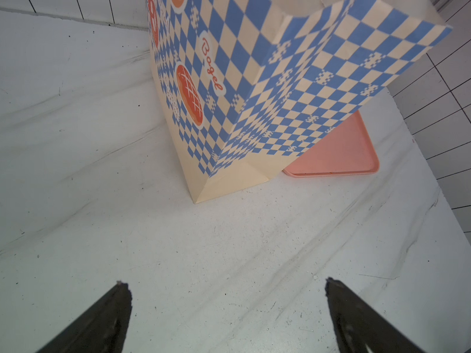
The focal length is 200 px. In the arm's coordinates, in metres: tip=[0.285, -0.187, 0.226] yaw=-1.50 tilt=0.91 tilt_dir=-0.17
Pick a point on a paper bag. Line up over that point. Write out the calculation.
Paper bag: at (265, 70)
Where the gripper would land: (177, 274)
Error right in the image ≈ 0.011 m
Error up in the image ≈ 0.095 m
Image right, in the arm's axes = (cos(yaw), sin(yaw)) = (cos(-1.50), sin(-1.50)) = (0.071, -0.997)
Image up, in the arm's axes = (-sin(yaw), cos(yaw)) = (0.997, 0.071)
Move = error right × image right + error up × image up = 0.011 × (0.071, -0.997) + 0.095 × (0.997, 0.071) = (0.095, -0.004) m
Goal = tip + move = (0.285, -0.187) + (0.095, -0.004) = (0.380, -0.191) m
Length of the move = √(0.095² + (-0.004)²) = 0.095 m
Lined up before moving (within 0.02 m)? 0.095 ≥ 0.02, so no
